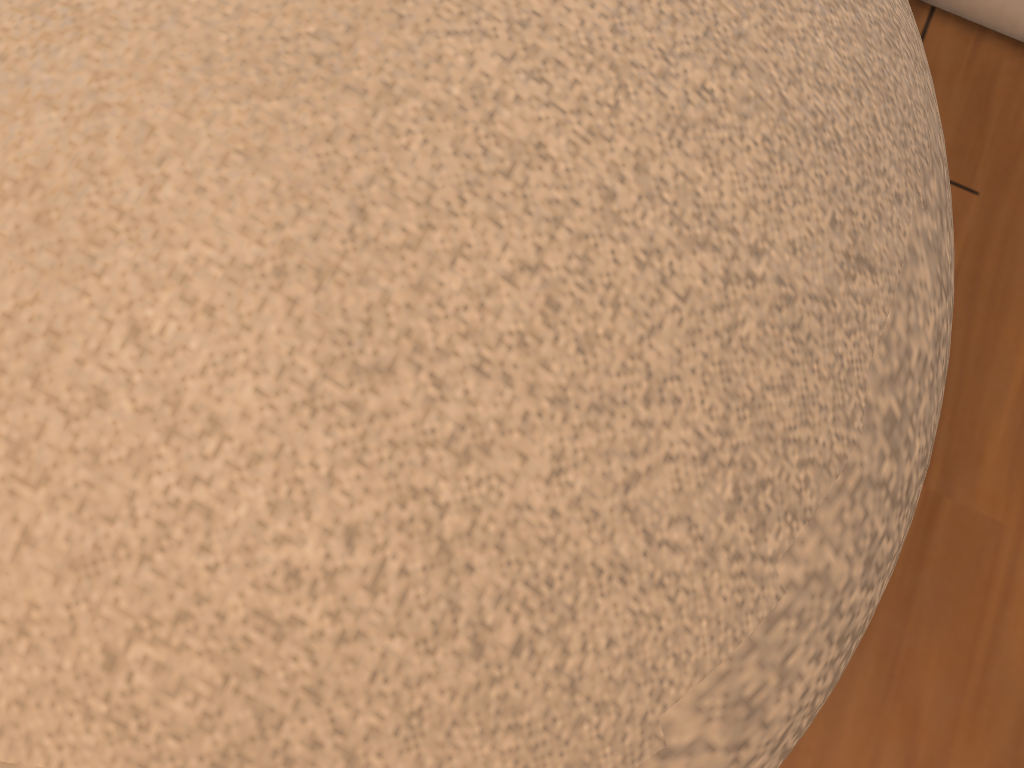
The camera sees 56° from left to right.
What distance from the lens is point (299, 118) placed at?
0.379 m

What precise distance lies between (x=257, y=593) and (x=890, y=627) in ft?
2.416

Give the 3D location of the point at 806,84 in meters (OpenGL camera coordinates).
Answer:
(0.151, 0.154, -0.491)

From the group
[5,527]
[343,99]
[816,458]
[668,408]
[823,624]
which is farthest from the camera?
[823,624]

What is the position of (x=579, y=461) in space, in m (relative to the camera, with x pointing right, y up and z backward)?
(0.029, -0.033, -0.405)

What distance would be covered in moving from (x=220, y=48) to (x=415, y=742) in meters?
0.294

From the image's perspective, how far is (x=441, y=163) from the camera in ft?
1.278

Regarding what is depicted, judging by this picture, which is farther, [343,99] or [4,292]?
[343,99]

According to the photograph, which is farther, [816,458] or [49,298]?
[816,458]

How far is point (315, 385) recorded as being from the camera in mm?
367

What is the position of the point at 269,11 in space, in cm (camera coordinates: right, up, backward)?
(-9.9, 15.2, -39.0)

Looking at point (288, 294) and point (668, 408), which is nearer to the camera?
point (288, 294)

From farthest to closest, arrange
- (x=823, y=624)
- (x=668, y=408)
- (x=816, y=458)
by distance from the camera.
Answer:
(x=823, y=624) → (x=816, y=458) → (x=668, y=408)

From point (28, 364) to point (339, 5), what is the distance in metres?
0.189

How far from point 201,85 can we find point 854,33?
35.9 centimetres

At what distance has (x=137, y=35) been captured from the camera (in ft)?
1.250

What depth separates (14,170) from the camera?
0.365 meters

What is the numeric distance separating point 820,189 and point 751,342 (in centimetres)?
9.7

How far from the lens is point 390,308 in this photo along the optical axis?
37.6cm

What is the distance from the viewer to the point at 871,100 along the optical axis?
530 mm

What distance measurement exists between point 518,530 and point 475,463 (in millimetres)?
35

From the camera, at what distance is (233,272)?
364 mm

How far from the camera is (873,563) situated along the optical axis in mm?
546
